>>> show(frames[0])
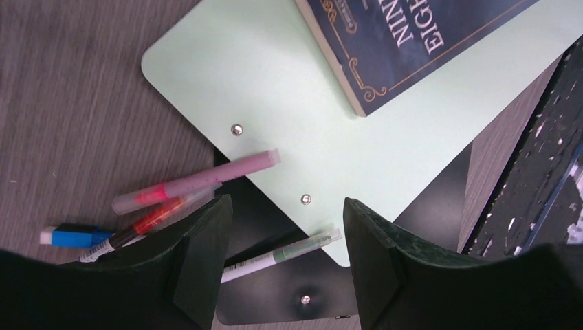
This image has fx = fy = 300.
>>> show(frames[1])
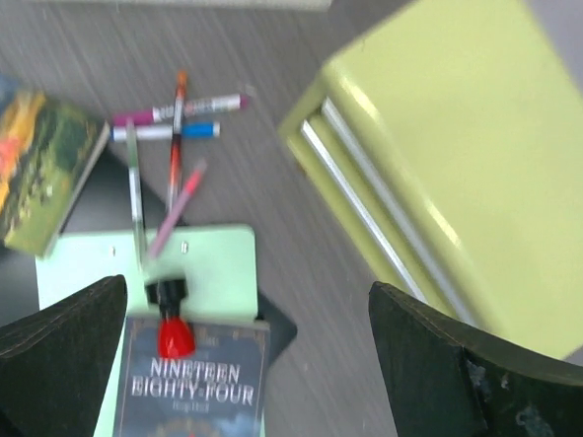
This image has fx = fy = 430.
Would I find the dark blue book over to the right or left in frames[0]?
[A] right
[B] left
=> [A] right
